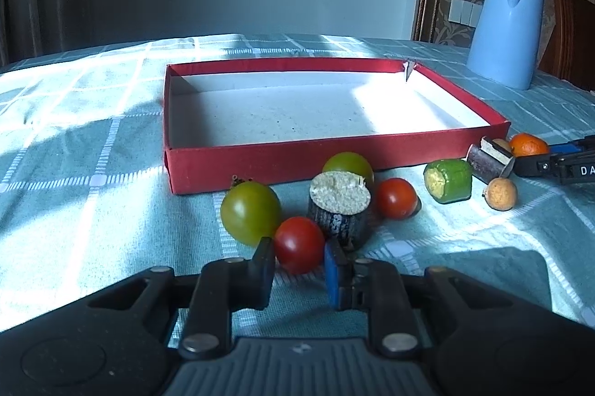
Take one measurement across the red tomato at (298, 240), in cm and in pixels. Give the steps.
Physical span ≈ 2.5 cm
Edges: (296, 217), (303, 273)
Span in pixels = √((303 - 296)² + (273 - 217)²) = 56 px
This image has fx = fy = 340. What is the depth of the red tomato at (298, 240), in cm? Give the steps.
Depth = focal length · physical span / span in pixels = 340 · 2.5 / 56 = 15.2 cm
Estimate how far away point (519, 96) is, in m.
0.519
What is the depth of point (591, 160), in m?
0.188
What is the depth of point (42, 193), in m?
0.192
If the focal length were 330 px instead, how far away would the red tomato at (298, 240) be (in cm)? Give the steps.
Depth = focal length · physical span / span in pixels = 330 · 2.5 / 56 = 14.7 cm
